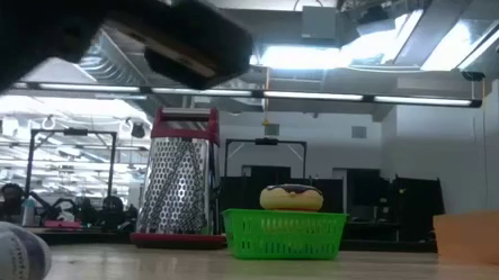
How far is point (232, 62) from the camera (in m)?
0.144
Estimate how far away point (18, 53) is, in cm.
11.7
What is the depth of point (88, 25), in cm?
11.9
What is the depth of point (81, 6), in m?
0.114
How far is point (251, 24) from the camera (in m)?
0.151
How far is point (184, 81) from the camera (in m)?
0.188
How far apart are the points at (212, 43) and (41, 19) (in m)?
0.053
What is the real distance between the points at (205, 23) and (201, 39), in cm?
0.7
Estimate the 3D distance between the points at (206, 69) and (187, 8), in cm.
3.8
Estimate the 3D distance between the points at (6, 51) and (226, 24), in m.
0.072
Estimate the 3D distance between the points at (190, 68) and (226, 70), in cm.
3.6
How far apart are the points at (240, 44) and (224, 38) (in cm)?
0.7
